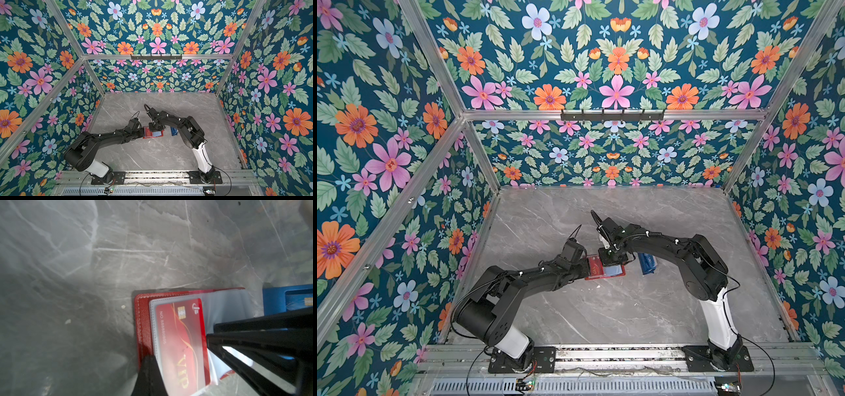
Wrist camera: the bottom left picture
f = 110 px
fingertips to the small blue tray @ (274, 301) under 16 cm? Nope.
